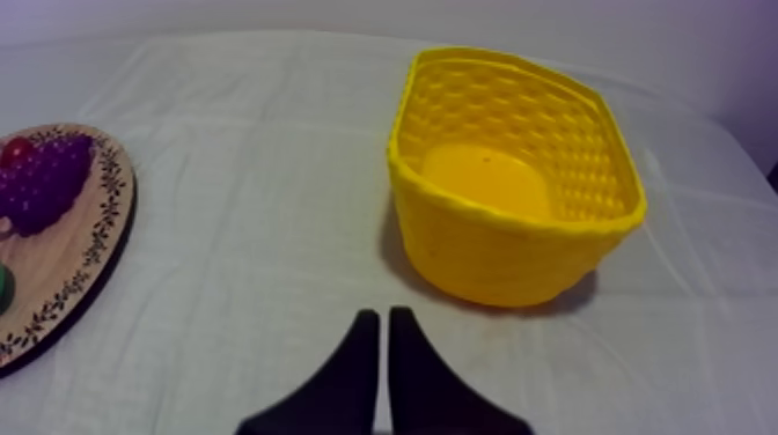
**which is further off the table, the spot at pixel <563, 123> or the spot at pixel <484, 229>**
the spot at pixel <484, 229>

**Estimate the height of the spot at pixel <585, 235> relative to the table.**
around 9.9 centimetres

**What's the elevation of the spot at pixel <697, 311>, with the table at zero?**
around 0.0 centimetres

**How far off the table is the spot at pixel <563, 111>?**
around 6.9 centimetres

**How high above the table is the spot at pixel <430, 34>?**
around 1.7 centimetres

